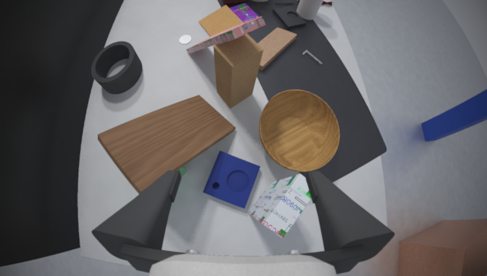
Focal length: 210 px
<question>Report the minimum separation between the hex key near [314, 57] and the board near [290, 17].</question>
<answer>3 in</answer>
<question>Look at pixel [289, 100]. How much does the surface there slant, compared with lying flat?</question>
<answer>64 degrees</answer>
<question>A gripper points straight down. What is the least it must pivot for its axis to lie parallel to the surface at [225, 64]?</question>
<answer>1 degree</answer>
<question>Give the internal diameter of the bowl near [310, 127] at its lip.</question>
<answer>5 in</answer>
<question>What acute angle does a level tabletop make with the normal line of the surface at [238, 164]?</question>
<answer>90 degrees</answer>
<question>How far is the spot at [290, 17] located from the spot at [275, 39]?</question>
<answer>4 in</answer>
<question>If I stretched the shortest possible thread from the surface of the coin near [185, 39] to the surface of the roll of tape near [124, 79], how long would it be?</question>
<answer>4 in</answer>
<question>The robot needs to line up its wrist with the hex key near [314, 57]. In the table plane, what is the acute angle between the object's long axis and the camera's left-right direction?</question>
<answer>44 degrees</answer>
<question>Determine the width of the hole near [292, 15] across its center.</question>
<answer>1 in</answer>
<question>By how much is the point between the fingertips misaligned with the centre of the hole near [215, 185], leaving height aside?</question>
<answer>1 in</answer>
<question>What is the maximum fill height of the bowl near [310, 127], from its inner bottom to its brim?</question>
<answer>2 in</answer>
